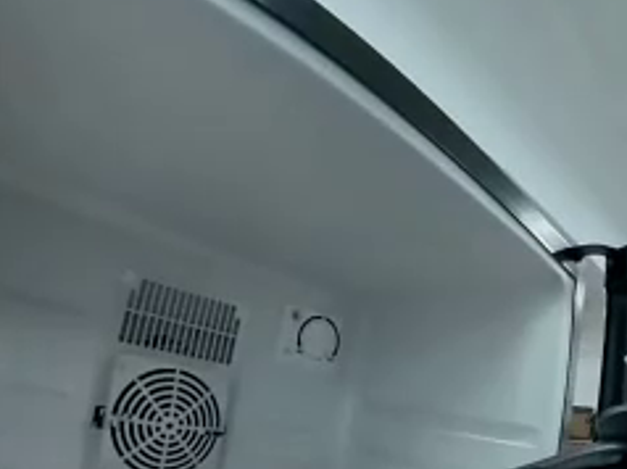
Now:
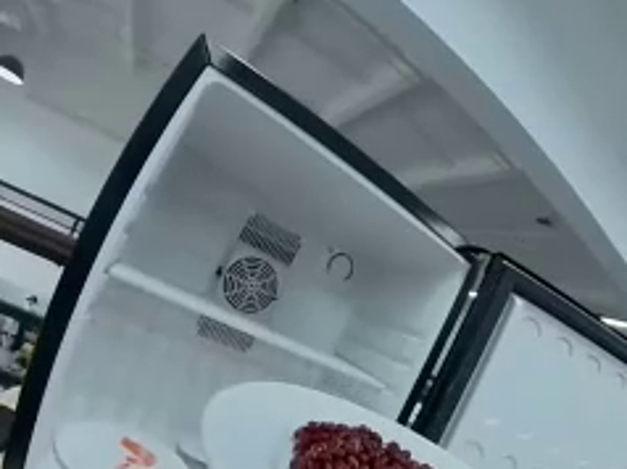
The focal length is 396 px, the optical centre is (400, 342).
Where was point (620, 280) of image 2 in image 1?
hidden
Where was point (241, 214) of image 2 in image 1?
[112, 291]
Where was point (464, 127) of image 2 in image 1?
hidden
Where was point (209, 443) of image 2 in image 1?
moved
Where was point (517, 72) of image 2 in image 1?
[425, 62]
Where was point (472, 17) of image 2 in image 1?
[365, 9]
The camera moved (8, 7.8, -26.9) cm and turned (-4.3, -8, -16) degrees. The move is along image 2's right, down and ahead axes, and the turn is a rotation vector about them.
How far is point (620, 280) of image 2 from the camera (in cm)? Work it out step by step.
Match in image 1: hidden, so can't triangulate
Estimated depth ≈ 258.4 cm
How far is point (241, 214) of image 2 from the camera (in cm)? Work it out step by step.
Match in image 1: (112, 291)
Lens distortion: too large to triangulate
Estimated depth ≈ 52.9 cm
